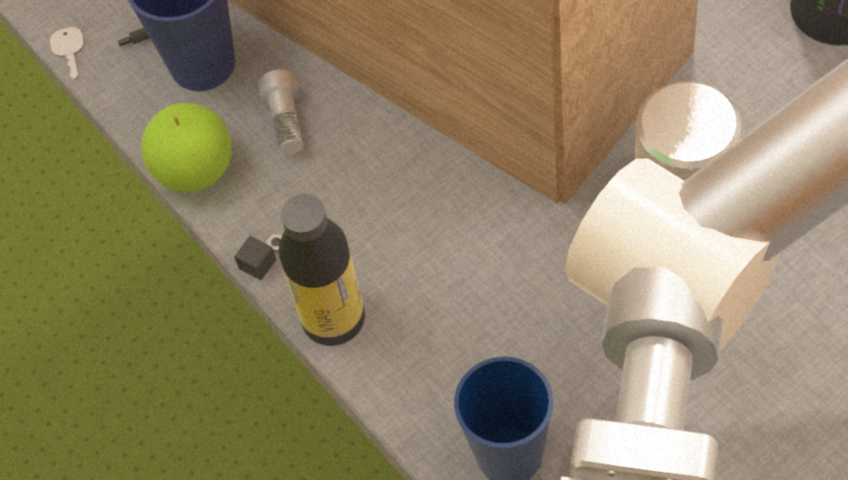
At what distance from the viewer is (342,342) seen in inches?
50.58

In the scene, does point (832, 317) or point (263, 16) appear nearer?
point (832, 317)

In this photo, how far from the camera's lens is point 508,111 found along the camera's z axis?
4.155ft

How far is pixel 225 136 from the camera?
1335 millimetres

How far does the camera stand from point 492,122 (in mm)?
1298

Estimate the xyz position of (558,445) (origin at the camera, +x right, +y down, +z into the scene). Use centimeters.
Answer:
(9.6, 14.6, 123.2)

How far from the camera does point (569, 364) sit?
1263mm

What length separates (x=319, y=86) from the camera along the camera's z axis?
4.609 feet

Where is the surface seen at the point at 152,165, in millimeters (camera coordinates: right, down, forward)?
(-208, -57, 1326)

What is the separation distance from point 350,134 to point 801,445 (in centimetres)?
42.9

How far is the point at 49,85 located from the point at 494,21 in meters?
1.54

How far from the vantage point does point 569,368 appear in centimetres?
126.1

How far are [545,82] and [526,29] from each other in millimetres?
52

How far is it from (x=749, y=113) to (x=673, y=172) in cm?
16.5

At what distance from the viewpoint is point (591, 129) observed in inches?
50.71

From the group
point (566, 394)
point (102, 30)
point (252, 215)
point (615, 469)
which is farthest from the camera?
point (102, 30)

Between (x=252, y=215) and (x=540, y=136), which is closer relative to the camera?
(x=540, y=136)
